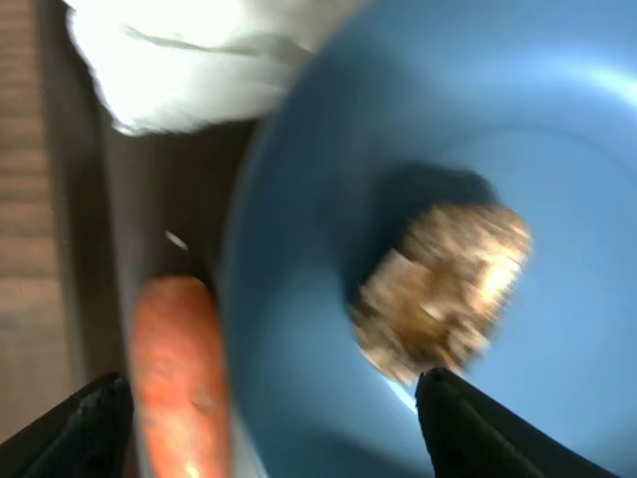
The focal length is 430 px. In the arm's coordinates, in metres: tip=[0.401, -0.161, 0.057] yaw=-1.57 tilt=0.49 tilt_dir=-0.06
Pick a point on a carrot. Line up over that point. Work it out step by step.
Carrot: pixel (181, 377)
Spot straight below the gripper: (267, 339)
Offset right in the picture ≈ -0.026 m
Offset up in the picture ≈ -0.007 m
Picture right, in the arm's axes = (cos(yaw), sin(yaw)) = (cos(-1.57), sin(-1.57)) = (0.001, -1.000)
Picture up, in the arm's axes = (-sin(yaw), cos(yaw)) = (1.000, 0.001)
Move = offset right · picture right + offset up · picture up = -0.026 · (0.001, -1.000) + (-0.007) · (1.000, 0.001) = (-0.007, 0.026) m
Target = tip + move = (0.401, -0.161) + (-0.007, 0.026) = (0.394, -0.135) m
Length of the move = √((-0.007)² + 0.026²) = 0.027 m
Lined up already (within 0.02 m)? 0.027 ≥ 0.02, so no
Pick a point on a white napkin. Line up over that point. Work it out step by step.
White napkin: pixel (195, 60)
Spot straight below the gripper: (267, 339)
Offset right in the picture ≈ -0.026 m
Offset up in the picture ≈ 0.096 m
Picture right, in the arm's axes = (cos(yaw), sin(yaw)) = (cos(-1.57), sin(-1.57)) = (0.001, -1.000)
Picture up, in the arm's axes = (-sin(yaw), cos(yaw)) = (1.000, 0.001)
Move = offset right · picture right + offset up · picture up = -0.026 · (0.001, -1.000) + 0.096 · (1.000, 0.001) = (0.096, 0.026) m
Target = tip + move = (0.401, -0.161) + (0.096, 0.026) = (0.497, -0.135) m
Length of the move = √(0.096² + 0.026²) = 0.099 m
Lined up already (within 0.02 m)? 0.099 ≥ 0.02, so no
